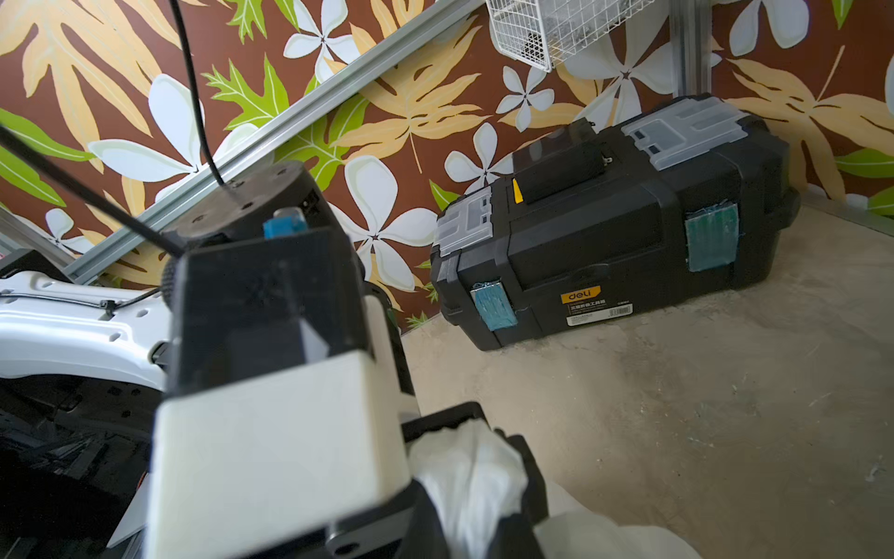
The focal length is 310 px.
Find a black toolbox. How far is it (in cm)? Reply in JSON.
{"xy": [638, 216], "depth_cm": 34.2}
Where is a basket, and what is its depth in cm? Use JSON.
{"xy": [538, 30], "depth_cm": 33.2}
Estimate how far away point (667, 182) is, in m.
0.330
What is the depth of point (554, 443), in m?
0.383
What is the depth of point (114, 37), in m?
0.380
